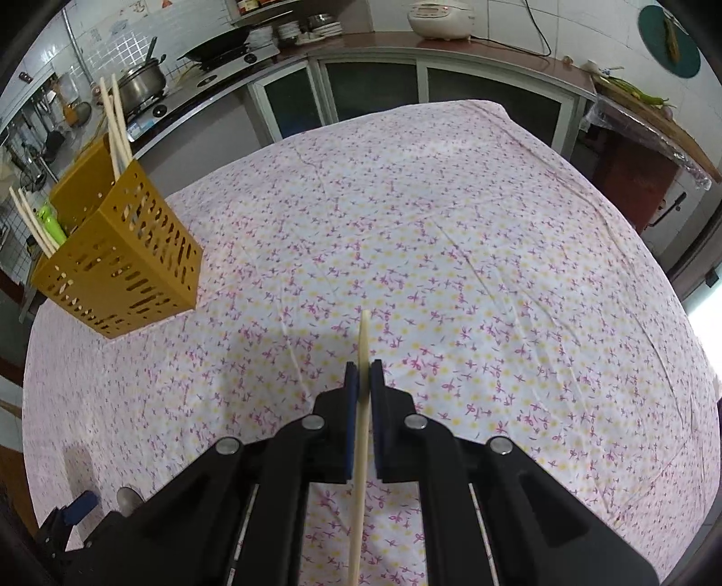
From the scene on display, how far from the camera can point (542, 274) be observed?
0.187 meters

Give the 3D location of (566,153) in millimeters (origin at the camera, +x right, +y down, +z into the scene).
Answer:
(650, -450, 609)

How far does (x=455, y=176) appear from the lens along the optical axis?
0.828 ft

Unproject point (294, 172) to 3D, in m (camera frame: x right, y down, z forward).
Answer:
(-0.076, -0.139, 0.287)

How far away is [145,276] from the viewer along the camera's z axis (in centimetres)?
17.0

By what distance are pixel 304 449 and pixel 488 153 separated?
335 mm

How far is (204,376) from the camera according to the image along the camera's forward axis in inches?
7.28

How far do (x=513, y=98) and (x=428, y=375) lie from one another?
0.894 m

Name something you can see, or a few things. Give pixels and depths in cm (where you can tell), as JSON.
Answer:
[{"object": "pale chopstick", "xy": [361, 405]}, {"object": "rice cooker", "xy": [441, 17]}, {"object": "kitchen counter", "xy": [406, 48]}, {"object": "pink-flowered cloth", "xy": [451, 270], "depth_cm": 20.1}]

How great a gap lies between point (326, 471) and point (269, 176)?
31.2cm

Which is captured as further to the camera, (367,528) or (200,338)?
(200,338)

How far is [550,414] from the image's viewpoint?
137 millimetres

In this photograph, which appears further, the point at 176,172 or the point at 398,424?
the point at 176,172

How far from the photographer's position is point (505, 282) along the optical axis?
18.9 cm

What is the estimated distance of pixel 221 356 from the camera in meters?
0.191

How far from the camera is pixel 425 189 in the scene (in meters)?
0.246

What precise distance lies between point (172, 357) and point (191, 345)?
0.024 meters

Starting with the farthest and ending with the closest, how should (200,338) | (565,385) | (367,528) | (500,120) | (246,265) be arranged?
1. (500,120)
2. (246,265)
3. (200,338)
4. (565,385)
5. (367,528)
